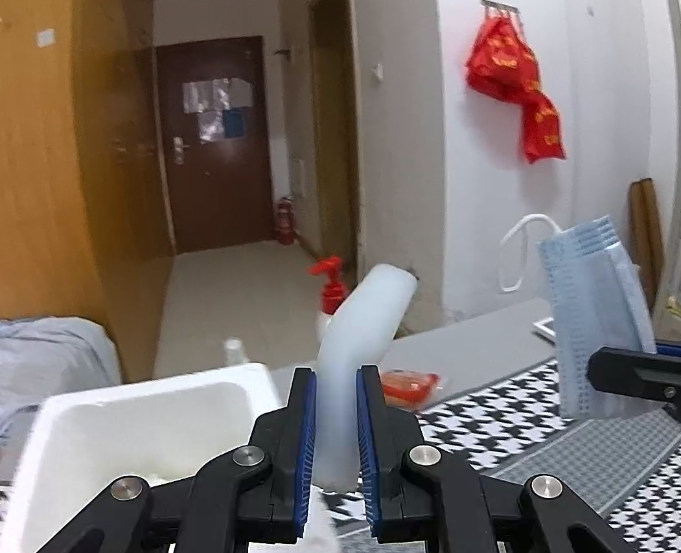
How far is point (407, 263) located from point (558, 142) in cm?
88.0

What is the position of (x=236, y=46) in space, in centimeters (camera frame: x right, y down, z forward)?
(-98.6, -219.5, 325.4)

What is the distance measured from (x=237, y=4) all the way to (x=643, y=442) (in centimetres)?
418.2

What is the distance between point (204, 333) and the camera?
2.23 m

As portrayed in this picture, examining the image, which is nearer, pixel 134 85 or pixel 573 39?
pixel 573 39

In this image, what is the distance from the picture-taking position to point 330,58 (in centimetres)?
251.3

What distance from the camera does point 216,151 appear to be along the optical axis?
3.54 meters

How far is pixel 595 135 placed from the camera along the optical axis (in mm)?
1615

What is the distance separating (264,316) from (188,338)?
0.49 meters

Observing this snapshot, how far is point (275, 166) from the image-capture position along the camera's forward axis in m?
3.78

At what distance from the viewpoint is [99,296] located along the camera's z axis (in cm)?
123.1

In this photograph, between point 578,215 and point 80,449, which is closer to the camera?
point 80,449

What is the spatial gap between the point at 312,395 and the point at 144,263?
2290mm

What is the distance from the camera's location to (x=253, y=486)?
0.245ft

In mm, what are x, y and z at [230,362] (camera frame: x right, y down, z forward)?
(-110, 87, 386)

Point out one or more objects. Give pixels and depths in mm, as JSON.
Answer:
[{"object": "mask", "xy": [594, 311], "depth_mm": 141}, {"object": "white foam box", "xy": [72, 447], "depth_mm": 221}, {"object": "white foam strip", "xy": [361, 337], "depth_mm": 139}]

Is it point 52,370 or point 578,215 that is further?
point 578,215

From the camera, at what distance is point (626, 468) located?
31.2 centimetres
